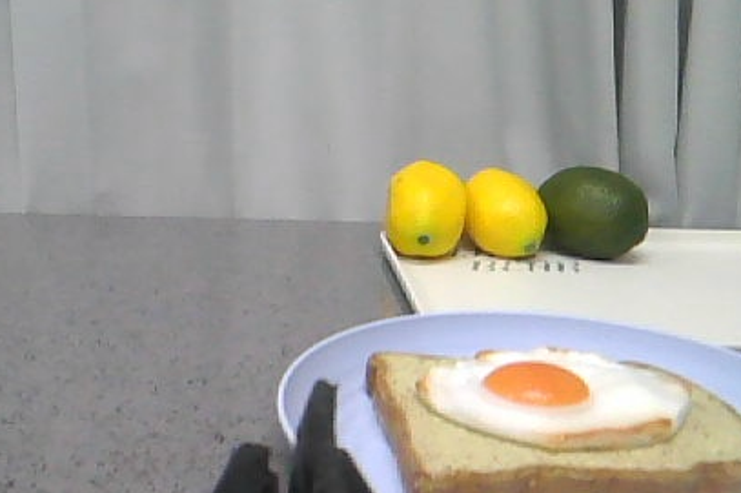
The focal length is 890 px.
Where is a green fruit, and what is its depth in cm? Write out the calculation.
Location: (599, 215)
Edges: (593, 168), (593, 259)
Size in the image = 259 - 168 = 91 px
Real size ~ 6.8 cm
Depth = focal length * real size / size in the image = 890 * 6.8 / 91 = 66.5 cm
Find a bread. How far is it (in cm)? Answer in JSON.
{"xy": [463, 473], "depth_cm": 31.1}
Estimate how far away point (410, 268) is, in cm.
64.1
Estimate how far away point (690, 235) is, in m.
0.718
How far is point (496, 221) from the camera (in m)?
0.656
